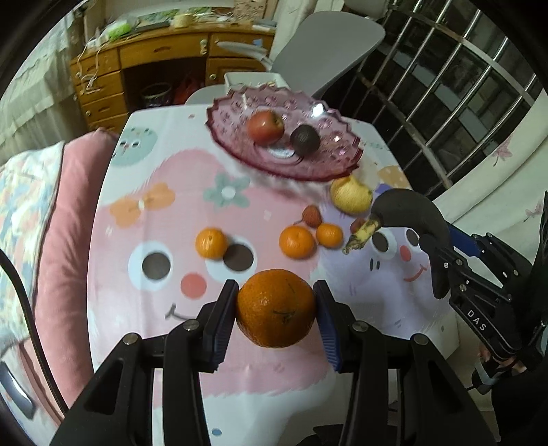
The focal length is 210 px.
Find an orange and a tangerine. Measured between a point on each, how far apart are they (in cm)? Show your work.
Orange: pixel (274, 302), depth ≈ 9.2 cm
Tangerine: pixel (212, 243), depth ≈ 24.2 cm
Difference across the image ≈ 7.5 cm
Depth difference = 24.2 - 9.2 = 15.0 cm
Distance = sqrt(difference across the image^2 + depth difference^2) = sqrt(7.5^2 + 15.0^2) = 16.8 cm
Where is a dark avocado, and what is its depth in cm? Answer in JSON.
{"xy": [305, 138], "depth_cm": 33.8}
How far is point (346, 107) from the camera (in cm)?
78.8
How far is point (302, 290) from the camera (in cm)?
9.9
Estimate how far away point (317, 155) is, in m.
0.377
